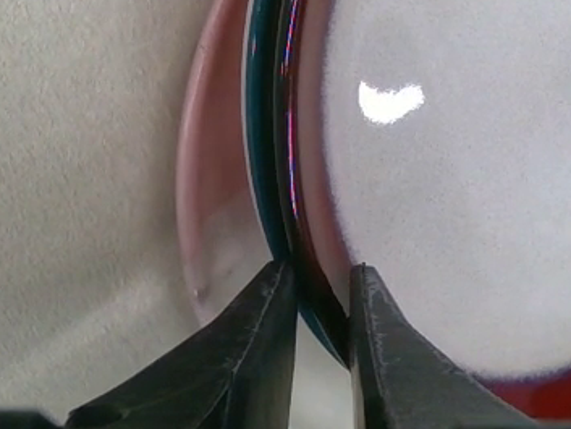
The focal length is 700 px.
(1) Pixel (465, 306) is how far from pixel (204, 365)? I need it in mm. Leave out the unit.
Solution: 106
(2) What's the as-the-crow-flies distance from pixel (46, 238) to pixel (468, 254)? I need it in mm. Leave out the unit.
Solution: 102
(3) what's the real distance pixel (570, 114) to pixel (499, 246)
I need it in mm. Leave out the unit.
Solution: 42
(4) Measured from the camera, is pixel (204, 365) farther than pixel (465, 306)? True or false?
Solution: False.
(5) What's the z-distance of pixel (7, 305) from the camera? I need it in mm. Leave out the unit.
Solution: 163
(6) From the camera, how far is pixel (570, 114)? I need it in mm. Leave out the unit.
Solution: 183
